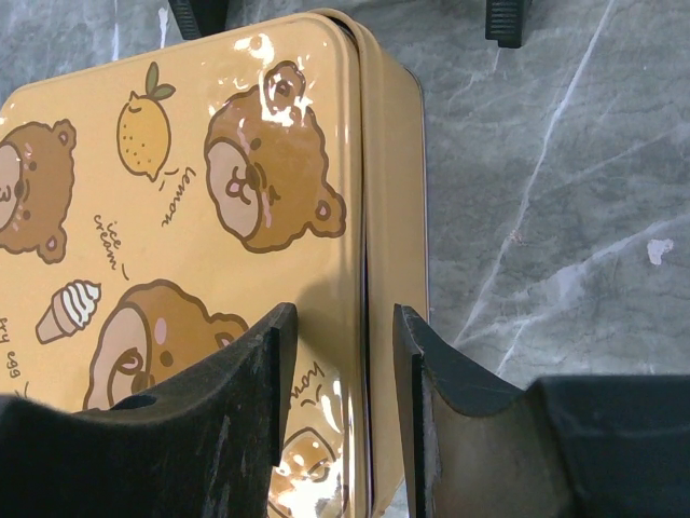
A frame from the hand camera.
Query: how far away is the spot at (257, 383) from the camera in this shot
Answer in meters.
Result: ~0.102 m
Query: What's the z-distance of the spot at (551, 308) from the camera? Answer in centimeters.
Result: ~17.9 cm
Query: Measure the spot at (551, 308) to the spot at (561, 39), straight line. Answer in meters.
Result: ~0.103 m
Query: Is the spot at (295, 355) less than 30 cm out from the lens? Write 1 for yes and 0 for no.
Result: 1
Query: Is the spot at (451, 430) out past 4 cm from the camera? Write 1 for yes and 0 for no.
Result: 1
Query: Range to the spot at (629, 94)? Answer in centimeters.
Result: ~16.4 cm
